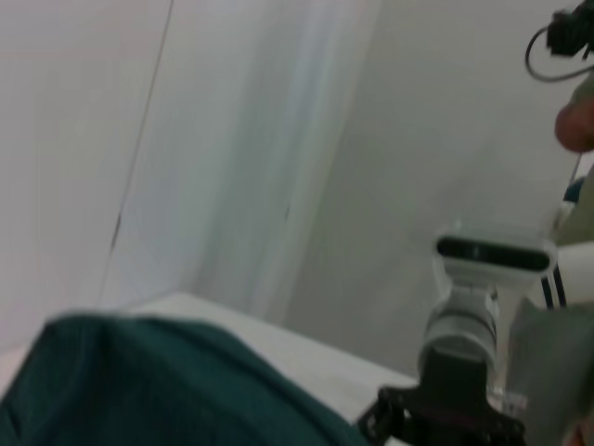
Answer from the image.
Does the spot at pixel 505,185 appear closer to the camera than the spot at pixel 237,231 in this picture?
no
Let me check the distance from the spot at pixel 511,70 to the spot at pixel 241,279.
0.99 metres
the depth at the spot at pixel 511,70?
Around 1.60 metres.
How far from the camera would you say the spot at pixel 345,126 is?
Approximately 1.68 metres.
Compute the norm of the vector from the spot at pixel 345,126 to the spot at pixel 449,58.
Close to 0.35 metres.
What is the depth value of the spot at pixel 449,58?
It's 1.63 metres away.
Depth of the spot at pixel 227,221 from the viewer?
It's about 1.04 metres away.
